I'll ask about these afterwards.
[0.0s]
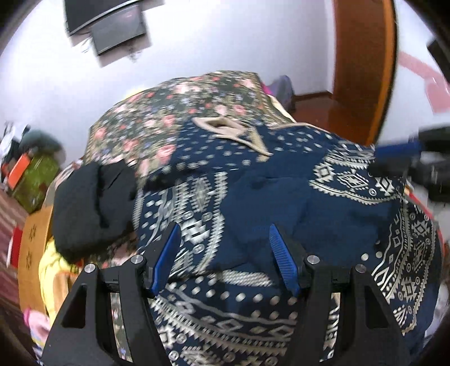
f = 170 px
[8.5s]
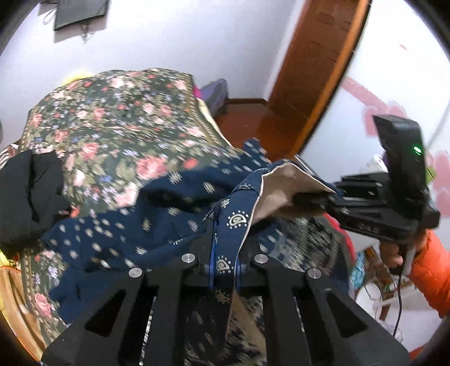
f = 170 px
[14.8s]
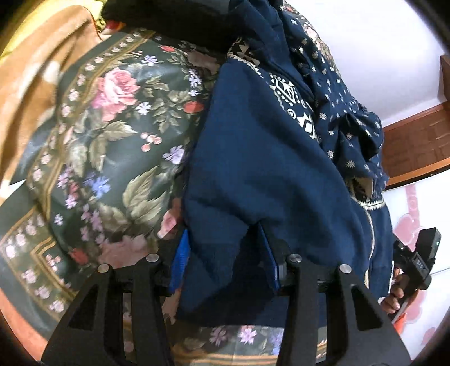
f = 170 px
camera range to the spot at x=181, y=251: 8.9 cm
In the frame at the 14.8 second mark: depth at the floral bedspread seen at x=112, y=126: 11.6 cm
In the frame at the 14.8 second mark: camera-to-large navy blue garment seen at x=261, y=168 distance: 12.2 cm
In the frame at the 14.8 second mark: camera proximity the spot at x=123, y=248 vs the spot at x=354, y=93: the spot at x=123, y=248
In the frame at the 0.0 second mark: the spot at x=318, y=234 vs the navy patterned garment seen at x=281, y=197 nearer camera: the spot at x=318, y=234
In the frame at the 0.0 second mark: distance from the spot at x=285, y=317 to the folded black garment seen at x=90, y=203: 39.2 cm
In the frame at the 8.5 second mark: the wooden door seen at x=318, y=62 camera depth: 130.5 cm
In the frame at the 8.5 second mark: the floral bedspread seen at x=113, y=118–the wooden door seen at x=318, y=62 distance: 192.2 cm
